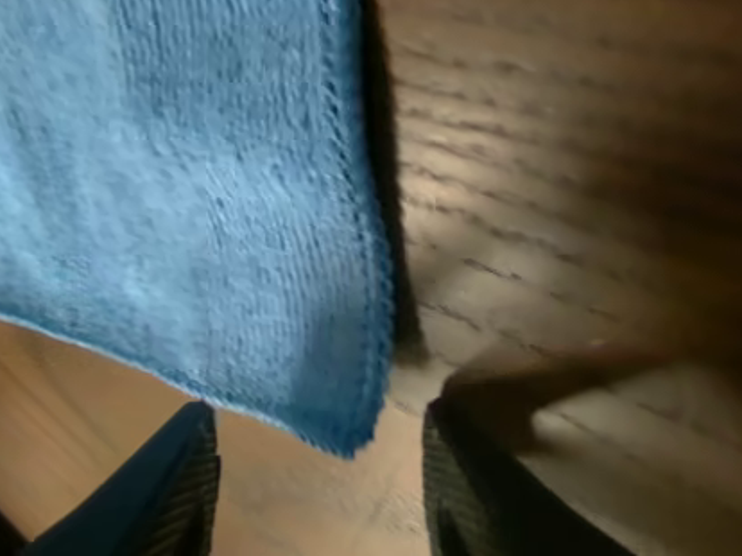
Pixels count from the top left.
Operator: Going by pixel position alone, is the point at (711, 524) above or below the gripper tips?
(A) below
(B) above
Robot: A
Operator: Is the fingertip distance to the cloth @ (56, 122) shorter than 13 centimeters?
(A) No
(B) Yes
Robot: B
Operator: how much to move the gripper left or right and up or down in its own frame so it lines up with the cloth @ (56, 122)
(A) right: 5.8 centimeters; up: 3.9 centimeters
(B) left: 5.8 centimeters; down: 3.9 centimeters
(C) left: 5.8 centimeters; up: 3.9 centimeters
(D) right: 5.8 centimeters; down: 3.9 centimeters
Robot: C
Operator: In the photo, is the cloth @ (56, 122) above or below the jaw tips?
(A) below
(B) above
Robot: B
